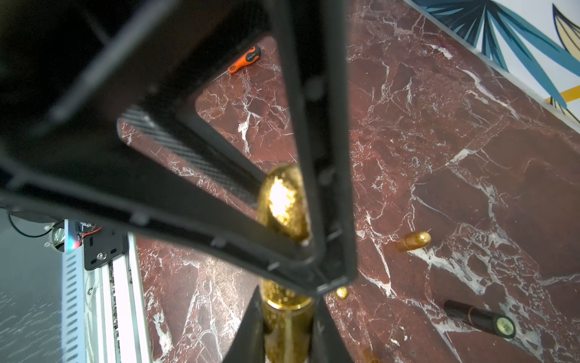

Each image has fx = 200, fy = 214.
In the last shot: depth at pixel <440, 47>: 40.9 cm
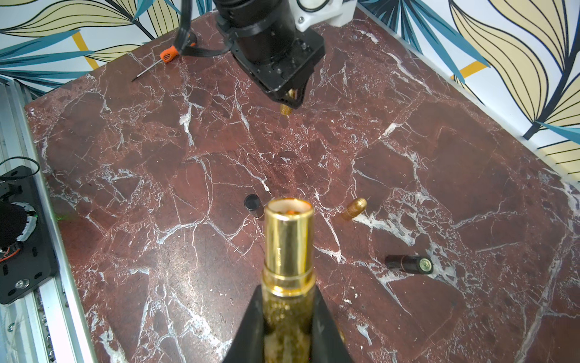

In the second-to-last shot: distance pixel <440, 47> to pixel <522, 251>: 36.5 cm
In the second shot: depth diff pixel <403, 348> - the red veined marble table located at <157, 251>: -4.6 cm
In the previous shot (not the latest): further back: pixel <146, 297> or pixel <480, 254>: pixel <146, 297>
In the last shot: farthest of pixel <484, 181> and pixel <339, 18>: pixel <484, 181>
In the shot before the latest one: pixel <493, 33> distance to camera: 38.1 cm
